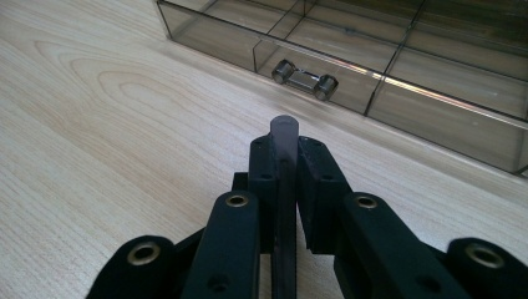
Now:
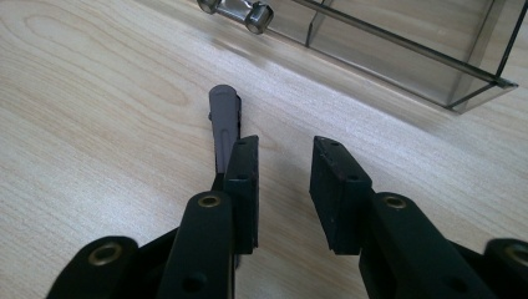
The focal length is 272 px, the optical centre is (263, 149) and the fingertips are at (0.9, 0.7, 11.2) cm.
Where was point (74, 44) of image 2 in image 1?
[156, 104]
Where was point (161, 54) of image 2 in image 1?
[232, 115]
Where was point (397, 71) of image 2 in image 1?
[456, 140]
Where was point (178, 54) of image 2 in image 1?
[248, 116]
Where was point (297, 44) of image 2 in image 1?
[355, 113]
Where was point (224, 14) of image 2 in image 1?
[294, 83]
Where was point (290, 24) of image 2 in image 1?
[348, 97]
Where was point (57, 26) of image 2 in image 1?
[145, 91]
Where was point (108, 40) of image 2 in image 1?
[186, 102]
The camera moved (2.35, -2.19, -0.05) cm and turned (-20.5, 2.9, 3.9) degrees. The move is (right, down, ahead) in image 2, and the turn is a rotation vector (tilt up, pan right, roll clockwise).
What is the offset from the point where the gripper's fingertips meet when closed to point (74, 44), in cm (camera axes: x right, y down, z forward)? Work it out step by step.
Same point in image 1: (156, 104)
Lens distortion: small
With the camera's turn undone = (156, 104) rotated by (20.5, -2.9, -3.9) degrees = (117, 0)
Disparity in y = 0 − 44 = -44 px
Pixels from centre = 0 − 149 = -149 px
Depth = (focal length × move down − pixels from centre × move ahead) / disparity = (272 × (-2.19) − (-149) × (-0.05)) / (-44) = (-595.68 − 7.45) / (-44) = -603.13 / (-44) = 13.7 cm
Right of the camera ≈ -9.7 cm
Down from the camera ≈ -5.4 cm
From the fingertips = (right, down, depth) − fingertips = (-9.7, -5.4, 13.7) − (0.9, 0.7, 11.2) = (-10.6, -6.1, 2.5) cm
Between the fingers? no
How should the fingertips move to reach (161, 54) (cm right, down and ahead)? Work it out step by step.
Same point in image 1: (232, 115)
Lens distortion: small
With the camera's turn undone = (232, 115) rotated by (20.5, -2.9, -3.9) degrees = (207, 9)
Disparity in x = 207 − 161 = 46 px
Pixels from centre = 207 − 263 = -56 px
Depth = (focal length × move right − pixels from centre × move ahead) / disparity = (272 × 2.35 − (-56) × (-0.05)) / 46 = (639.2 − 2.8) / 46 = 636.4 / 46 = 13.8 cm
Right of the camera = (x − centre x) × depth / focal length = (161 − 263) × 13.8 / 272 = -5.2 cm
Down from the camera = (y − centre y) × depth / focal length = (54 − 149) × 13.8 / 272 = -4.8 cm
From the fingertips = (right, down, depth) − fingertips = (-5.2, -4.8, 13.8) − (0.9, 0.7, 11.2) = (-6.1, -5.5, 2.6) cm
Between the fingers? no
